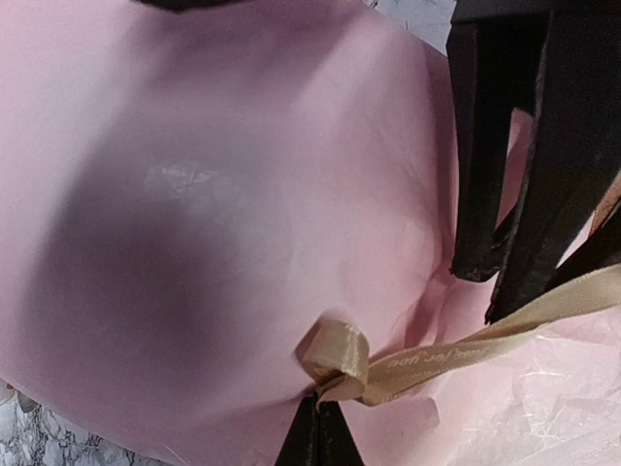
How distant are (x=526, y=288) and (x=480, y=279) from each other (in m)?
0.037

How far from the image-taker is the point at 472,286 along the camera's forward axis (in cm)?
10.7

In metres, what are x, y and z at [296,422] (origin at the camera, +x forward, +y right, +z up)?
(0.076, -0.005, -0.047)

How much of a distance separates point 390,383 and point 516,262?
0.167 feet

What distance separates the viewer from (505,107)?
73mm

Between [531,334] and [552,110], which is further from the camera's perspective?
[531,334]

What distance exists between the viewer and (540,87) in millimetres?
44

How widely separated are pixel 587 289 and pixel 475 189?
4.1 centimetres

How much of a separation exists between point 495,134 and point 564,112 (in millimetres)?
38

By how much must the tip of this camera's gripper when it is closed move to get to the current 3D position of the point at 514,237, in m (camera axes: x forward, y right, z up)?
(-0.031, 0.042, 0.054)

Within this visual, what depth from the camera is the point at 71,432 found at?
0.158 metres

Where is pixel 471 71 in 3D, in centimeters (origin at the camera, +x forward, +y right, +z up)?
(7.1, 4.0, 4.4)

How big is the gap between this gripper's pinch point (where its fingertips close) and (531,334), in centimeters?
6.7

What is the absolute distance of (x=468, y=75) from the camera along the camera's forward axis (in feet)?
0.238

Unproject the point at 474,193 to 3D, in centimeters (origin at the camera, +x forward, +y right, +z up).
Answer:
(8.4, 4.4, 1.3)

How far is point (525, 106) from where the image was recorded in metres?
0.072

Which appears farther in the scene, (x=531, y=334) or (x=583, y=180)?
(x=531, y=334)

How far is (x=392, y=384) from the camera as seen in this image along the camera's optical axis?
0.292 feet

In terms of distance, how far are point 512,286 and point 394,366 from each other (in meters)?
0.041

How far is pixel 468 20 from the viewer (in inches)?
2.64

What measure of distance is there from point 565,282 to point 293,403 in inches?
3.64

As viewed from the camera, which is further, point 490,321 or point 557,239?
point 490,321

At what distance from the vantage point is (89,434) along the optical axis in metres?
0.156
